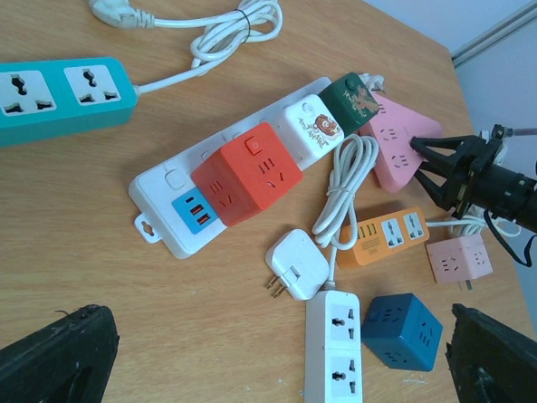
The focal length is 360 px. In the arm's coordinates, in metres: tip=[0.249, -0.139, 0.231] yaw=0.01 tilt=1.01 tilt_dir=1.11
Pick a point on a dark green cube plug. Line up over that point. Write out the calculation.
Dark green cube plug: pixel (348, 99)
Going straight down, the gripper lands at: (106, 341)
Gap right in the picture: about 0.174 m
Gap up in the picture: about 0.242 m
Picture right, in the arm's axes = (cos(yaw), sin(yaw)) = (cos(0.01), sin(0.01)) = (1.000, 0.010)
Picture up, in the arm's axes = (-sin(yaw), cos(yaw)) = (-0.010, 1.000)
Move = gap right * picture right + gap up * picture up = 0.174 * (1.000, 0.010) + 0.242 * (-0.010, 1.000) = (0.172, 0.244) m
New position = tip + move = (0.249, -0.139) + (0.172, 0.244) = (0.421, 0.105) m
Distance to move = sqrt(0.172^2 + 0.244^2) = 0.299 m
Lined up already (within 0.02 m)? 0.299 >= 0.02, so no
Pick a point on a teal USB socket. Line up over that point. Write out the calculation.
Teal USB socket: pixel (52, 99)
Going straight down, the gripper lands at: (106, 341)
Gap right in the picture: about -0.076 m
Gap up in the picture: about 0.166 m
Picture right, in the arm's axes = (cos(yaw), sin(yaw)) = (cos(0.01), sin(0.01)) = (1.000, 0.010)
Picture up, in the arm's axes = (-sin(yaw), cos(yaw)) = (-0.010, 1.000)
Move = gap right * picture right + gap up * picture up = -0.076 * (1.000, 0.010) + 0.166 * (-0.010, 1.000) = (-0.078, 0.165) m
New position = tip + move = (0.249, -0.139) + (-0.078, 0.165) = (0.171, 0.026) m
Distance to move = sqrt((-0.078)^2 + 0.165^2) = 0.183 m
Lined up already (within 0.02 m)? 0.183 >= 0.02, so no
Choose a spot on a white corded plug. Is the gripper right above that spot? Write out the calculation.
White corded plug: pixel (297, 263)
Going straight down, the gripper lands at: (106, 341)
Gap right in the picture: about 0.165 m
Gap up in the picture: about 0.079 m
Picture right, in the arm's axes = (cos(yaw), sin(yaw)) = (cos(0.01), sin(0.01)) = (1.000, 0.010)
Picture up, in the arm's axes = (-sin(yaw), cos(yaw)) = (-0.010, 1.000)
Move = gap right * picture right + gap up * picture up = 0.165 * (1.000, 0.010) + 0.079 * (-0.010, 1.000) = (0.164, 0.081) m
New position = tip + move = (0.249, -0.139) + (0.164, 0.081) = (0.413, -0.058) m
Distance to move = sqrt(0.164^2 + 0.081^2) = 0.183 m
Lined up (within 0.02 m)? 0.183 >= 0.02, so no
